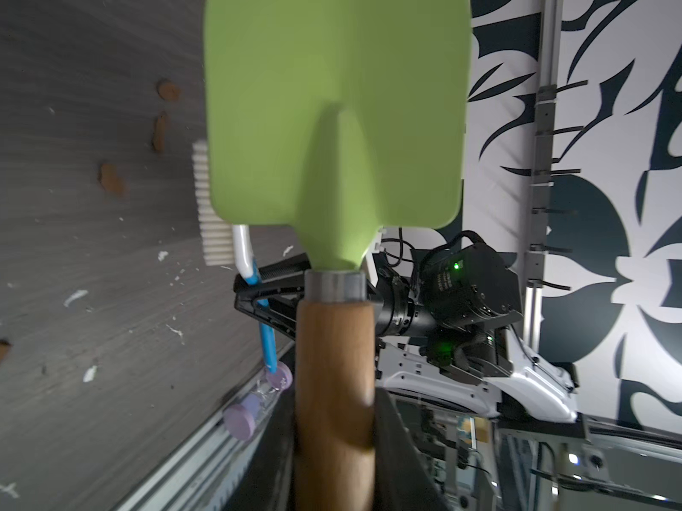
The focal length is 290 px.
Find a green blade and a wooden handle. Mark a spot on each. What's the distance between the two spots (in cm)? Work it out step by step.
Green blade: at (336, 82), depth ≈ 7.2 cm
Wooden handle: at (342, 432), depth ≈ 6.7 cm
Gap across the image ≈ 7.9 cm
Depth gap = 7.2 - 6.7 = 0.5 cm
Straight-line distance = sqrt(gap across the image^2 + depth gap^2) = sqrt(7.9^2 + 0.5^2) = 7.9 cm
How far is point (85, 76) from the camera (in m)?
0.215
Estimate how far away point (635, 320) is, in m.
0.594
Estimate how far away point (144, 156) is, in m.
0.259
